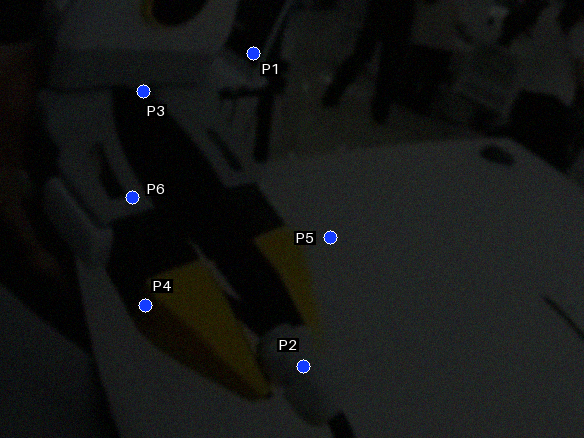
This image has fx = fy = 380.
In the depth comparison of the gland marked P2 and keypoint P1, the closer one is the gland marked P2.
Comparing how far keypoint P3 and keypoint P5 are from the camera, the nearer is keypoint P3.
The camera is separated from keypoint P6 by 115 millimeters.
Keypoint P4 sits 105 millimeters from the camera.
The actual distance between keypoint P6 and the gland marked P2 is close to 75 millimeters.
